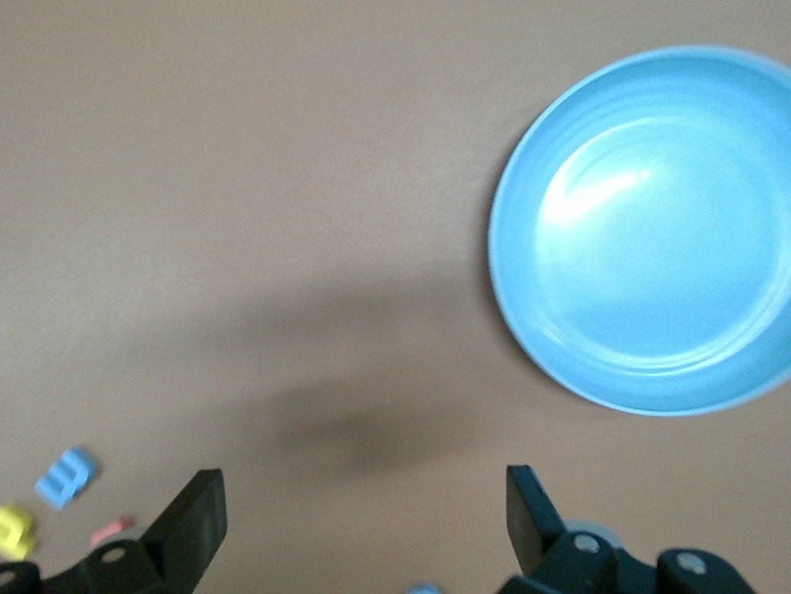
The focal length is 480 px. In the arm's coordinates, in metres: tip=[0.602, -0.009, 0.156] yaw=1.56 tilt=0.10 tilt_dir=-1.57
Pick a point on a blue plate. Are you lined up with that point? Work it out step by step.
Blue plate: at (640, 223)
Where the gripper would land: (400, 366)
Error right in the picture ≈ 0.141 m
Error up in the picture ≈ 0.089 m
Picture right, in the arm's axes = (cos(yaw), sin(yaw)) = (cos(1.56), sin(1.56)) = (0.011, 1.000)
Picture up, in the arm's axes = (-sin(yaw), cos(yaw)) = (-1.000, 0.011)
Move = error right × picture right + error up × picture up = 0.141 × (0.011, 1.000) + 0.089 × (-1.000, 0.011) = (-0.087, 0.142) m
Target = tip + move = (0.602, -0.009) + (-0.087, 0.142) = (0.515, 0.133) m
Length of the move = √((-0.087)² + 0.142²) = 0.167 m
Lined up (within 0.02 m)? 0.167 ≥ 0.02, so no
